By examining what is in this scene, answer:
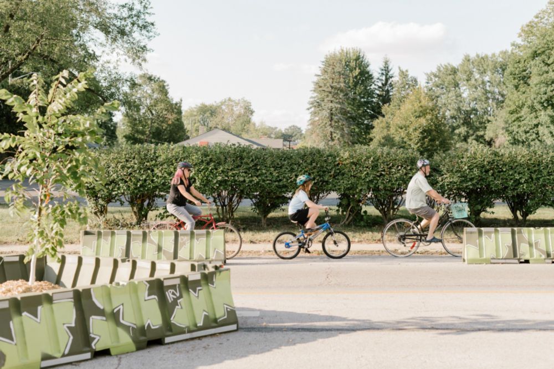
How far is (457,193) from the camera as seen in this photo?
605 inches

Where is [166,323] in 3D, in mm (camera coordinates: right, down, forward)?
(-1162, 1465, 5875)

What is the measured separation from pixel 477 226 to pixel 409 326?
10.4 meters

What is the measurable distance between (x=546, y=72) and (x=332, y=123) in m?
37.3

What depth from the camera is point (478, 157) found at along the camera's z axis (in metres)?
15.0

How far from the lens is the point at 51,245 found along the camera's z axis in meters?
6.26

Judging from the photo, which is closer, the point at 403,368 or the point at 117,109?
the point at 403,368

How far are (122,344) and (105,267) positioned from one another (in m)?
1.94

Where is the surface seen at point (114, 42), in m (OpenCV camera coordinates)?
(-6.89, -6.02, 23.77)

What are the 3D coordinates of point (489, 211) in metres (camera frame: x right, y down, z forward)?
(6.16, 0.80, 16.20)

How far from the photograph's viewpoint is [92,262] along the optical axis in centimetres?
737

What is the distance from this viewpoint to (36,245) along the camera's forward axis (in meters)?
6.39

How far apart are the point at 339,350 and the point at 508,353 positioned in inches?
64.6

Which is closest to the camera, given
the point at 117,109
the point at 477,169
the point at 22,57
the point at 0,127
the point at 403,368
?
the point at 403,368

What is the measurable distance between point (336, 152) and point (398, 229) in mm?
3978

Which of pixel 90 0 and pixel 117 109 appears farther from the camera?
pixel 90 0

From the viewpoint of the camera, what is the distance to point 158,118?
7031 cm

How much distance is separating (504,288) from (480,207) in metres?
7.00

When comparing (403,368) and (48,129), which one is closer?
(403,368)

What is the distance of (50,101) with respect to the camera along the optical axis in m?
6.56

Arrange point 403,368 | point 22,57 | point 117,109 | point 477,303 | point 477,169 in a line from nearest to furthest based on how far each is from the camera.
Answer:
1. point 403,368
2. point 117,109
3. point 477,303
4. point 477,169
5. point 22,57

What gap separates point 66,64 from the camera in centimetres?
2203

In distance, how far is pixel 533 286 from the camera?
885 centimetres
